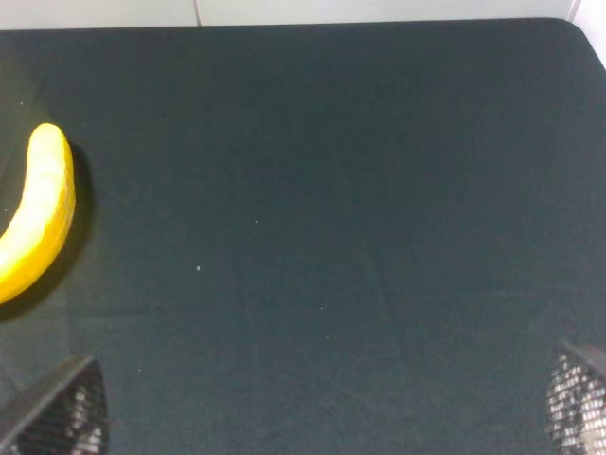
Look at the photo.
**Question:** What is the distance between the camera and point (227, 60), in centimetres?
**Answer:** 60cm

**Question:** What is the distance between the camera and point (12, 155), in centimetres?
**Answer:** 51cm

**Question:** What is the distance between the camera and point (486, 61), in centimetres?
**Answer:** 61cm

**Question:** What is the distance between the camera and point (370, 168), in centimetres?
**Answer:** 51cm

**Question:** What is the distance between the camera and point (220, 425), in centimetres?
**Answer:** 36cm

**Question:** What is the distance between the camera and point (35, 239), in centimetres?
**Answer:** 42cm

